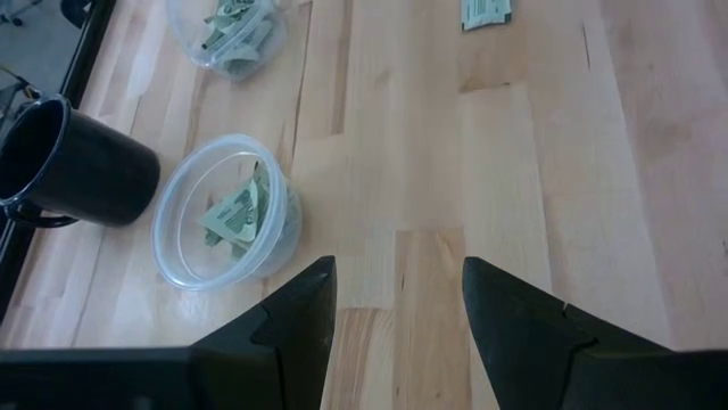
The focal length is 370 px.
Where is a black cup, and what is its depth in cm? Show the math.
Pixel: (80, 172)
Endpoints: (79, 113), (79, 219)
Size in pixels = 219 - 113 = 106 px
Real size: about 9.1 cm
Depth = focal length * real size / size in pixels = 370 * 9.1 / 106 = 31.8 cm
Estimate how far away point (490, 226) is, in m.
0.212
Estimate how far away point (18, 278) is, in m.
0.405
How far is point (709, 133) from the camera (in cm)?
18.2
